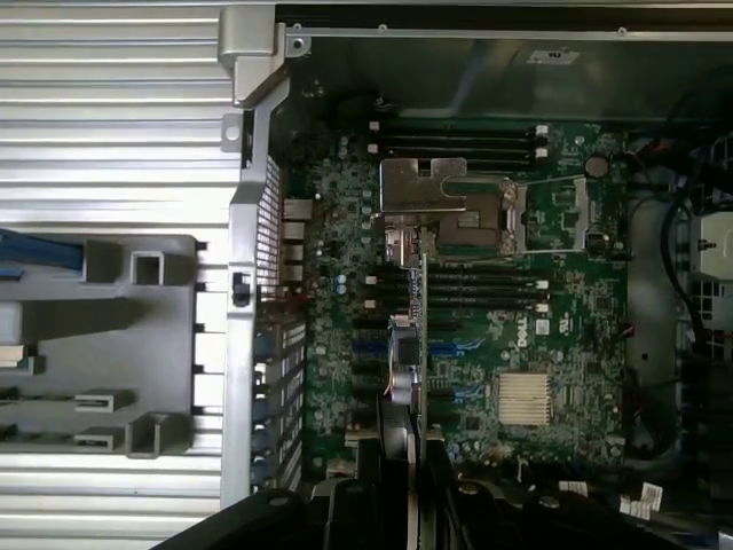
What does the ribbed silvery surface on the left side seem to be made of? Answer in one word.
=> Metal
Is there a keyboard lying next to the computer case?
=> No, there isn't one in view.
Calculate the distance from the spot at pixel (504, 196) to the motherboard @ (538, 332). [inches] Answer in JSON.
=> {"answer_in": 4.9}
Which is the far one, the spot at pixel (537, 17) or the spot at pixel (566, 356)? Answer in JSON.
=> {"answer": "spot at pixel (566, 356)"}
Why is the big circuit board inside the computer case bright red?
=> The big circuit board is actually green, not red.
